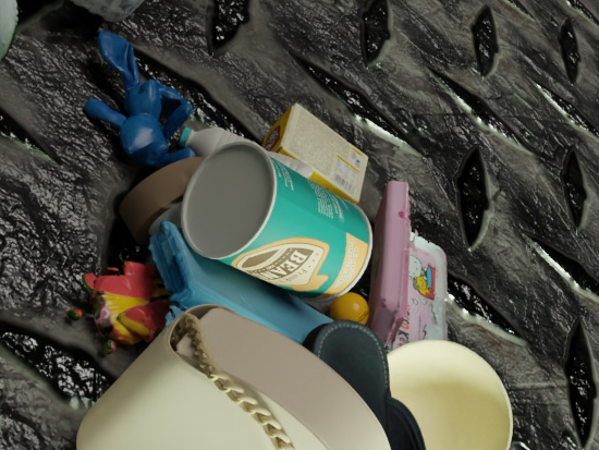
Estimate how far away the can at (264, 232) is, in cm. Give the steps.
Endpoints: (187, 183), (369, 257)
True size: about 17.1 cm
Size in pixels = sqrt((369 - 187)^2 + (257 - 183)^2) = 196 px
Focal length: about 1000 px
Distance = focal length * true size / size in pixels = 1000 * 17.1 / 196 = 87.2 cm
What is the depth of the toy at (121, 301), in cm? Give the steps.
Endpoints: (125, 261), (146, 343)
True size: about 7.2 cm
Size in pixels = sqrt((146 - 125)^2 + (343 - 261)^2) = 85 px
Distance = focal length * true size / size in pixels = 1000 * 7.2 / 85 = 84.7 cm
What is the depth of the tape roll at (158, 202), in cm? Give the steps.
Endpoints: (200, 157), (135, 241)
True size: about 9.6 cm
Size in pixels = sqrt((200 - 135)^2 + (241 - 157)^2) = 106 px
Distance = focal length * true size / size in pixels = 1000 * 9.6 / 106 = 90.6 cm
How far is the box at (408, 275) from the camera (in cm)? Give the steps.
Endpoints: (399, 180), (401, 345)
True size: about 17.9 cm
Size in pixels = sqrt((401 - 399)^2 + (345 - 180)^2) = 165 px
Distance = focal length * true size / size in pixels = 1000 * 17.9 / 165 = 108.5 cm
